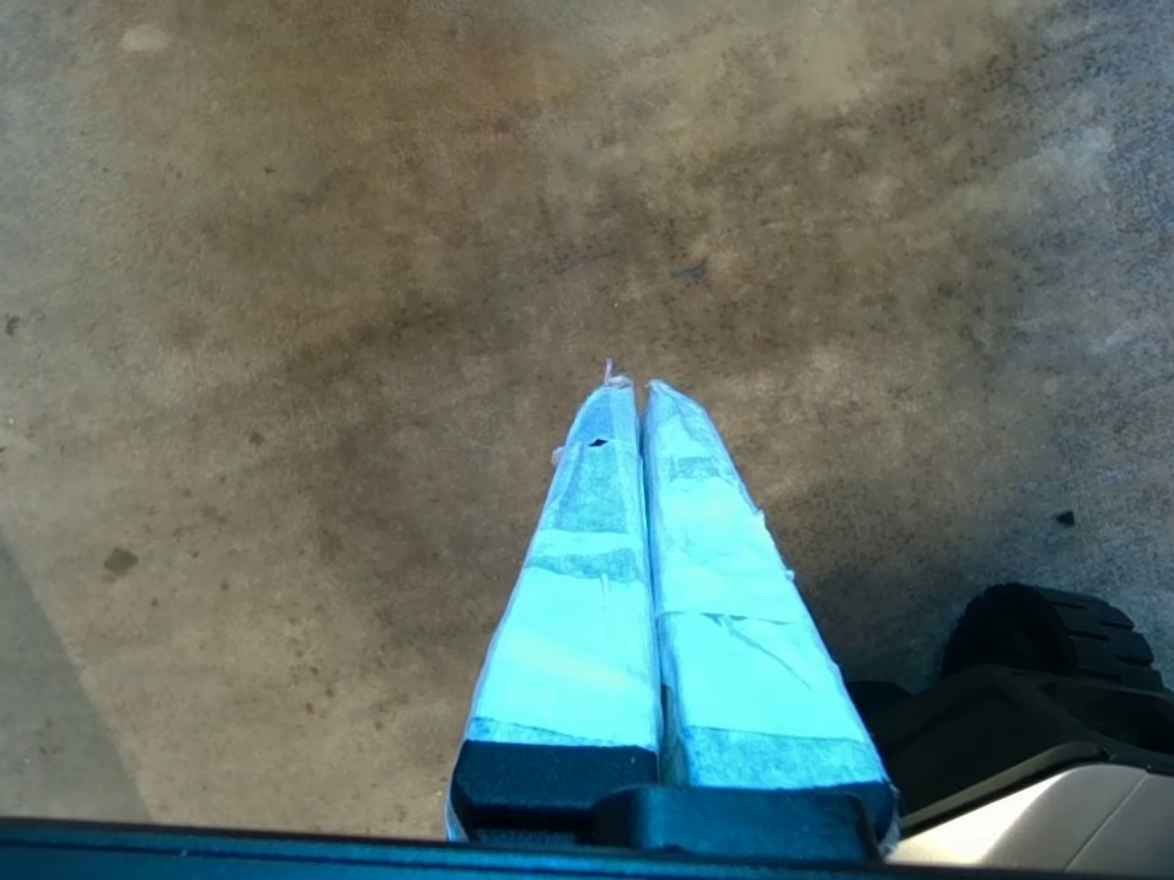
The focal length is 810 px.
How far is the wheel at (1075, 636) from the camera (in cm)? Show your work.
True size ≈ 11.7 cm
Endpoints: (956, 628), (1146, 642)
Size in the image = √((1146 − 956)² + (642 − 628)²) = 191 px
Distance from the camera = focal length × true size / size in the image = 810 × 11.7 / 191 = 49.6 cm
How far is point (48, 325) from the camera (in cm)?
52.5
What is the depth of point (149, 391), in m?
0.534
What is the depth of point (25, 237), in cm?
51.2
